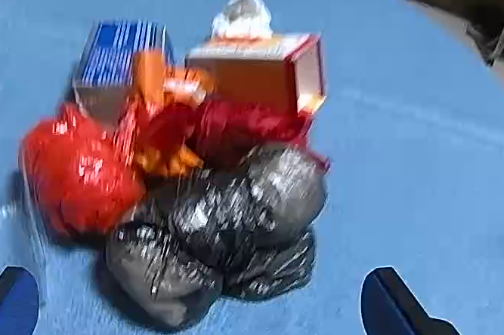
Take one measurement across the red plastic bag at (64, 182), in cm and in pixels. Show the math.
Physical size ≈ 4.8 cm
Endpoints: (37, 202), (114, 148)
Size in pixels = √((114 - 37)² + (202 - 148)²) = 94 px
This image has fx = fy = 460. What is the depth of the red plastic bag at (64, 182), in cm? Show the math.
Depth = focal length × physical size / size in pixels = 460 × 4.8 / 94 = 23.5 cm
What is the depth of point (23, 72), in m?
0.35
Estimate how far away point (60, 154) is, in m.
0.23
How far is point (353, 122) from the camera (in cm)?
34.8
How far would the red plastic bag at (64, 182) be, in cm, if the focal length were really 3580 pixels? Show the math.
Depth = focal length × physical size / size in pixels = 3580 × 4.8 / 94 = 182.8 cm
